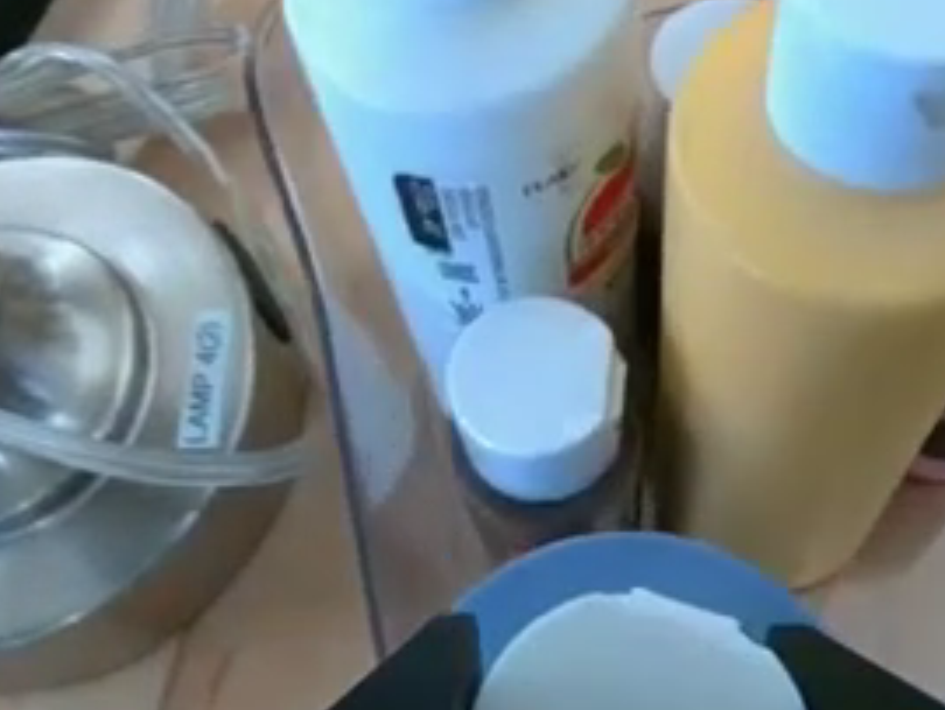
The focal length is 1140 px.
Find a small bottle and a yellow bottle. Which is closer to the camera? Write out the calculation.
Small bottle: pixel (533, 368), depth ≈ 16.7 cm
Yellow bottle: pixel (869, 176), depth ≈ 12.9 cm
Compare the depths: 12.9 < 16.7
Answer: yellow bottle
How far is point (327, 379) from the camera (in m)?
0.292
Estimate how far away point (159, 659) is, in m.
0.272
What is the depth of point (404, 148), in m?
0.152
